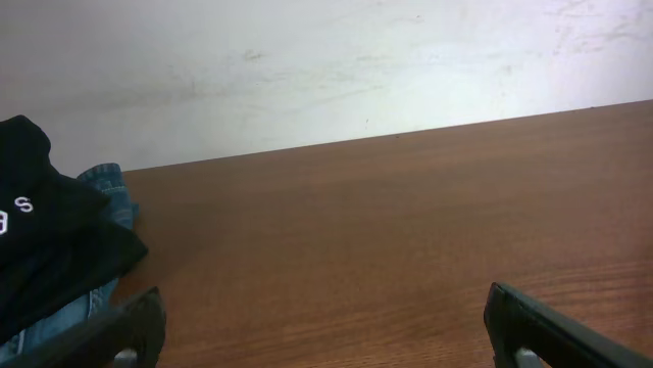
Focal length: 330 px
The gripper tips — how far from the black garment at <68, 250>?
My estimate: 27.8 cm.

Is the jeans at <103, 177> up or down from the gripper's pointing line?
Move the gripper down.

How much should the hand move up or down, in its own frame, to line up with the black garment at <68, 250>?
Move the gripper 9.7 cm down.

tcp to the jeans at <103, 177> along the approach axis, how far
About 31.0 cm, forward only.

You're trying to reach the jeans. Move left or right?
Hmm, left.

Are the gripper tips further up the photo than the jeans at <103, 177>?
No.

